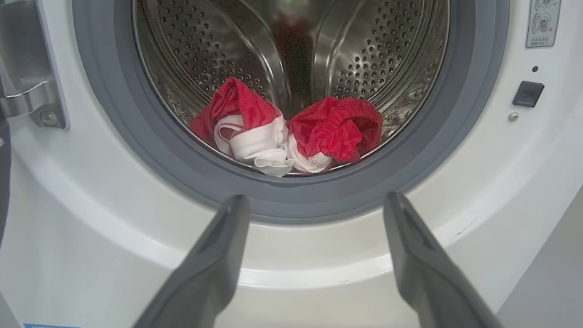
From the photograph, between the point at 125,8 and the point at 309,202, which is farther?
the point at 309,202

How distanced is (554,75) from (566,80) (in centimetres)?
1.1

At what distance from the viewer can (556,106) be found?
287 millimetres

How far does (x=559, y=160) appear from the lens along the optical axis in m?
0.312

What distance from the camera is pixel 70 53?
274 millimetres

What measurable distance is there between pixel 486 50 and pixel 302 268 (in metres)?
0.299

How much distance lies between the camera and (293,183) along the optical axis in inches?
14.81

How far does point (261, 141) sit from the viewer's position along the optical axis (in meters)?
0.362

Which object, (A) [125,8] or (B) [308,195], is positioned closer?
(A) [125,8]

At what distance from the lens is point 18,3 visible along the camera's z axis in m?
0.248

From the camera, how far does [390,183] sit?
0.358 m

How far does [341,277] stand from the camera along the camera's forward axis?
1.342ft

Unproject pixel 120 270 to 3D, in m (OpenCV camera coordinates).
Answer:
(-0.170, 0.107, 0.354)

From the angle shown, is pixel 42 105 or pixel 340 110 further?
pixel 340 110

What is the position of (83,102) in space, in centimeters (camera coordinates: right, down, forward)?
(-16.9, -5.0, 29.3)

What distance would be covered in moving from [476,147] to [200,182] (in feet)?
0.882

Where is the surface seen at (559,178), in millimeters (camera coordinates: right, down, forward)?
(265, 14, 321)

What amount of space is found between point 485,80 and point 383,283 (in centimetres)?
26.1

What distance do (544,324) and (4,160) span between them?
896mm

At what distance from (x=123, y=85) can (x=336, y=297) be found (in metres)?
0.331

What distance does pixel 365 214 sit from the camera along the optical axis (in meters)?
0.385
